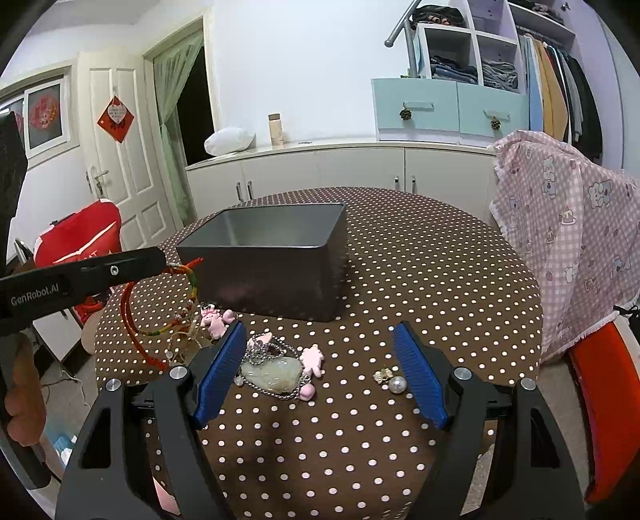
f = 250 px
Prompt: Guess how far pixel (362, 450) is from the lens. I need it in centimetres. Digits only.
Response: 10.3

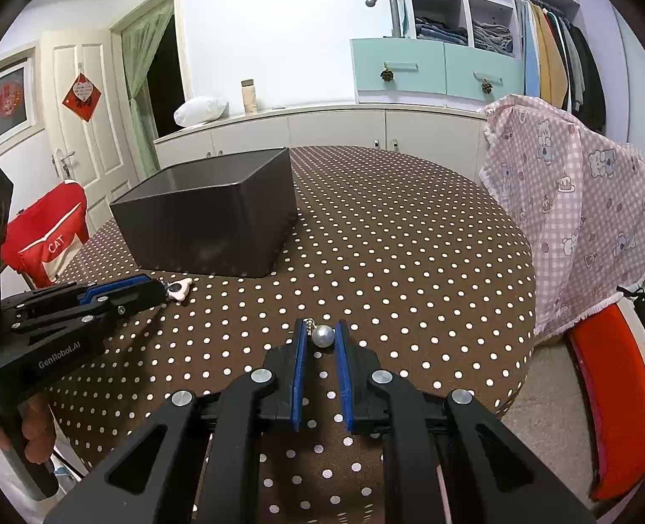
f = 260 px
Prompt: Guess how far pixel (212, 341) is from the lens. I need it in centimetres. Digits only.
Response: 13.2

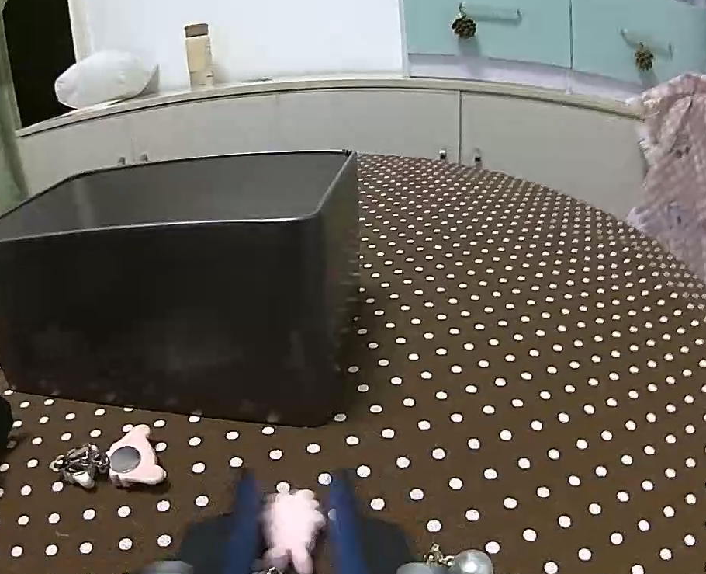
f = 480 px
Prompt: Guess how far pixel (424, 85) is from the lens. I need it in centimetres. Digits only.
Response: 89.0

